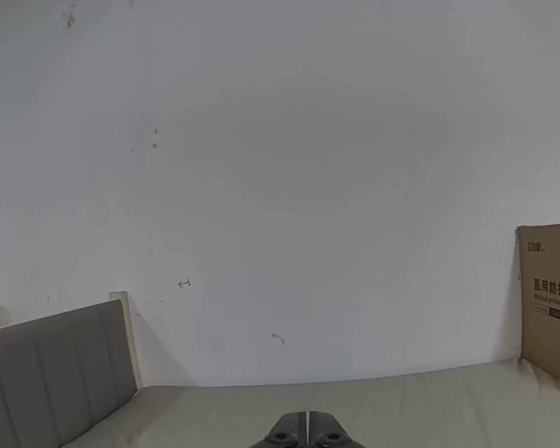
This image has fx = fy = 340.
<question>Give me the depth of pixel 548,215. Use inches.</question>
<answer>41.5</answer>
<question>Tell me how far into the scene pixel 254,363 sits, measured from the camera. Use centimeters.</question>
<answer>116.2</answer>
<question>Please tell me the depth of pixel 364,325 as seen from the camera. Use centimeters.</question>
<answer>112.0</answer>
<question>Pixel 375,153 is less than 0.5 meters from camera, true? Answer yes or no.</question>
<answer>no</answer>
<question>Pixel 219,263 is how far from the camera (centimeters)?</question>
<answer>120.9</answer>
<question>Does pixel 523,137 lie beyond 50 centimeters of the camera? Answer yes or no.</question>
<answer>yes</answer>
